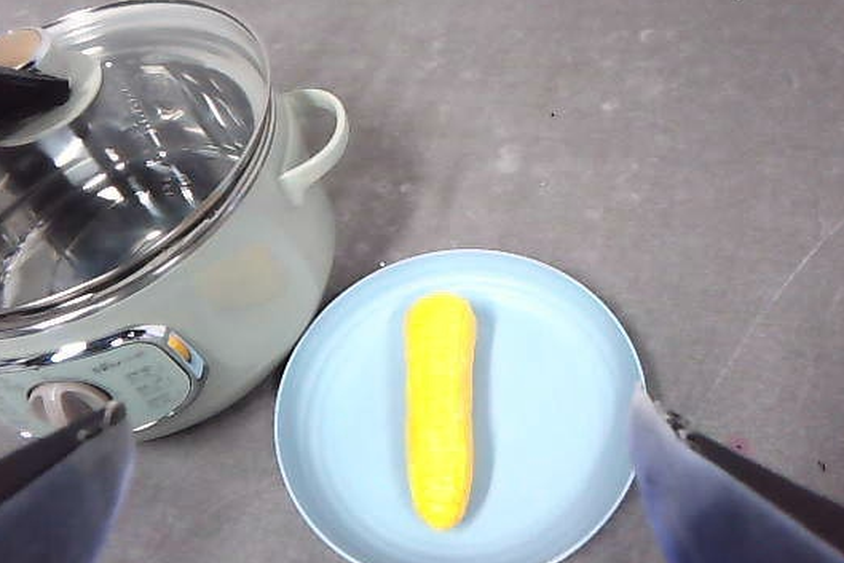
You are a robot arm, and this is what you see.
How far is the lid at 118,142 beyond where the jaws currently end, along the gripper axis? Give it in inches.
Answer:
15 inches.
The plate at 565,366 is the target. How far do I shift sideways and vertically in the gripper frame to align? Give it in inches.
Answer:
The alignment correction needed for the plate at 565,366 in gripper coordinates is 4 inches to the right and 5 inches down.
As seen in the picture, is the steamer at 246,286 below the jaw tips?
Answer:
No.
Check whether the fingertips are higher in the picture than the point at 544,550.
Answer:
Yes.
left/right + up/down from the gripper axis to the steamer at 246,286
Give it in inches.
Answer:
It's 3 inches to the left and 3 inches down.
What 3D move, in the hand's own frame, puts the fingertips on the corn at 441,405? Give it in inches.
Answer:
The fingertips will meet the corn at 441,405 after a gripper-frame move of 1 inch to the right, 5 inches down and 8 inches forward.
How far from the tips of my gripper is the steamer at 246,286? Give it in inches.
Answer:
10 inches.
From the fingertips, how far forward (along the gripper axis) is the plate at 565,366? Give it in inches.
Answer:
10 inches.
